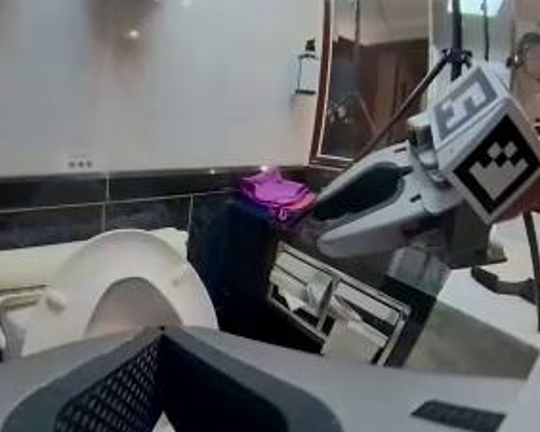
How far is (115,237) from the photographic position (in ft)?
1.290

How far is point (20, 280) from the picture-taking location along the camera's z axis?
376 mm

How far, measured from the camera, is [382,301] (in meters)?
0.566

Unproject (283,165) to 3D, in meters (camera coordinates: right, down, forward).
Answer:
(0.045, -0.157, 0.933)

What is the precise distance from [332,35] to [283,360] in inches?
42.31

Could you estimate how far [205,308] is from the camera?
20.76 inches

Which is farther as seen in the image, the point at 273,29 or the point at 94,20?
the point at 273,29

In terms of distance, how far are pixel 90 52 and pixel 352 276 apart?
0.666 meters

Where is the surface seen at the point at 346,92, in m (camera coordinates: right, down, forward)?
(0.290, -0.425, 1.026)

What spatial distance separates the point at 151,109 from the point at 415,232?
0.524m

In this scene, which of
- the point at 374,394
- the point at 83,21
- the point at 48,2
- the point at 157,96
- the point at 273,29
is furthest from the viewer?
the point at 273,29

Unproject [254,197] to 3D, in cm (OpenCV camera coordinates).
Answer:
(-3.8, -4.7, 77.5)

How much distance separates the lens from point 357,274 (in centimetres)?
59.2

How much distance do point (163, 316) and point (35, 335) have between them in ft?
0.675

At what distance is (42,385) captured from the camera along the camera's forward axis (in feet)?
0.180

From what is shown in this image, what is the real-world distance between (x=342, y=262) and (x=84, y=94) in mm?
603

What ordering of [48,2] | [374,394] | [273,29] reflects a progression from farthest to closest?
[273,29] > [48,2] > [374,394]

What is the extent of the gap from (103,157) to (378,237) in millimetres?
500

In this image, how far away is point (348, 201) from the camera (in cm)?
31.5

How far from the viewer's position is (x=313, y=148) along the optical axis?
1018mm

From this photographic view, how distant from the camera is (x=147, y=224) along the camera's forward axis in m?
0.632

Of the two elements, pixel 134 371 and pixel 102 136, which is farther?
pixel 102 136

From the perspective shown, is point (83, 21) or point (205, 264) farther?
point (205, 264)
